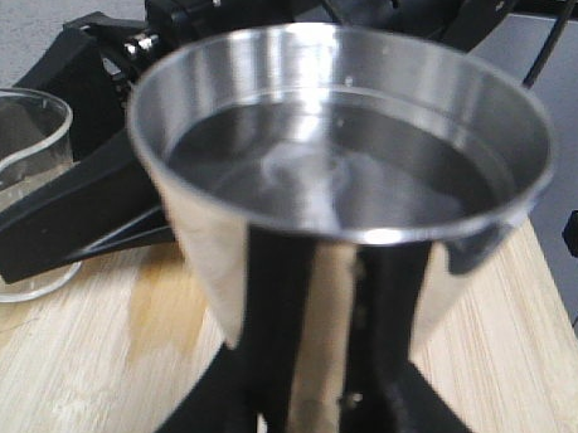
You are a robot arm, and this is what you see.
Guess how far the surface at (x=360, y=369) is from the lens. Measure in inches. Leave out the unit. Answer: 3.1
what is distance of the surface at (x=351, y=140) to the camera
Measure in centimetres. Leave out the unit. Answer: 10.4
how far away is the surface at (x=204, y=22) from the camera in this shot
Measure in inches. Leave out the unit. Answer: 8.7
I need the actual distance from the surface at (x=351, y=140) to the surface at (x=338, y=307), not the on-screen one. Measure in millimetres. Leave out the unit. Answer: 44
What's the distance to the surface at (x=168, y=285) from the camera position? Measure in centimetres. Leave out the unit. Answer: 23.6
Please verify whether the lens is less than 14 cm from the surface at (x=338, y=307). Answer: Yes.
